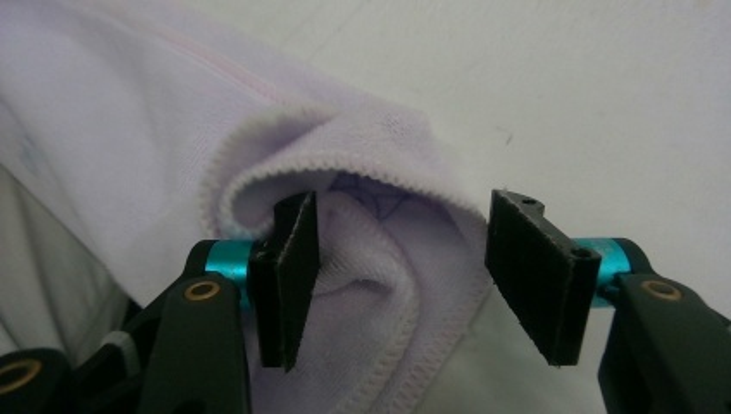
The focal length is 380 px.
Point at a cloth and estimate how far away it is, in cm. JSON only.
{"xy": [171, 126], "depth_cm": 15.2}
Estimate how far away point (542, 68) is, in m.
0.144
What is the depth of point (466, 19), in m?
0.164
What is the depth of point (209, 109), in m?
0.152
